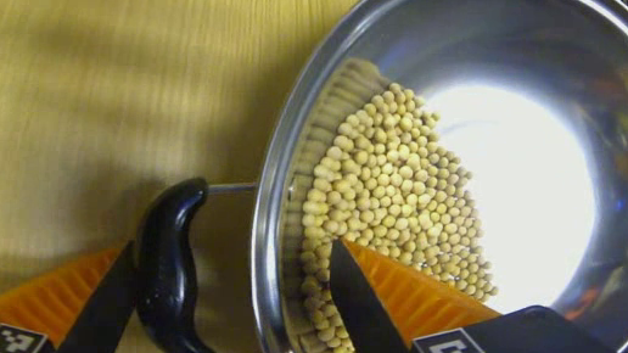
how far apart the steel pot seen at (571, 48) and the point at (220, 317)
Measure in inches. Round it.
9

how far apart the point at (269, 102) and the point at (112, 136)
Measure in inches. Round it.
3

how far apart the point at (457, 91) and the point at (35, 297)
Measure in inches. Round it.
8

